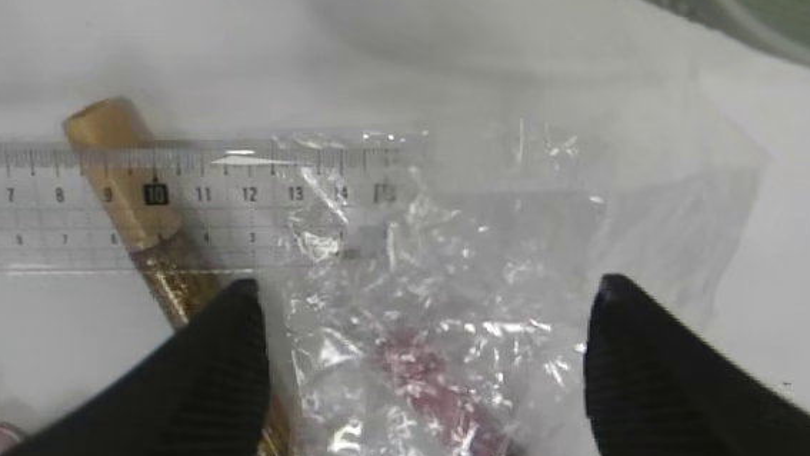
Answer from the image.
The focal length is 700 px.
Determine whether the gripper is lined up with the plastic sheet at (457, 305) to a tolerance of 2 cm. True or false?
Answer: false
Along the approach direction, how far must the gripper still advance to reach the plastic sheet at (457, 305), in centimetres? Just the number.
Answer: 5.8
